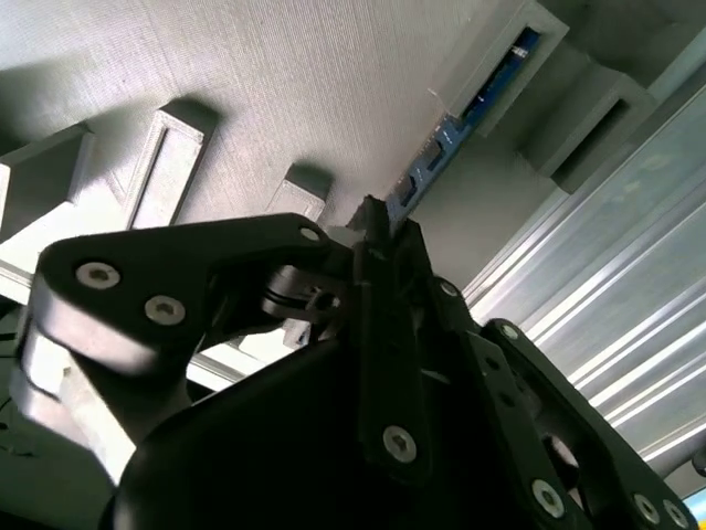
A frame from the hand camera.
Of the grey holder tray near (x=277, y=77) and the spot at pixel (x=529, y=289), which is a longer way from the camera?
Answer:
The spot at pixel (x=529, y=289).
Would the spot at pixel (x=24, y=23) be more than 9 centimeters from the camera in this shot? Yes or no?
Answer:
Yes.
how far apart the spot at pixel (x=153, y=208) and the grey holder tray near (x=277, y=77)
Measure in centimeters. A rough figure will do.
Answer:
7 centimeters.
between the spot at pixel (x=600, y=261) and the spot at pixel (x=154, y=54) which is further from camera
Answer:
The spot at pixel (x=600, y=261).
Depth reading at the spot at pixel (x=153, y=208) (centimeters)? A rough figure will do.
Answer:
17 centimeters.
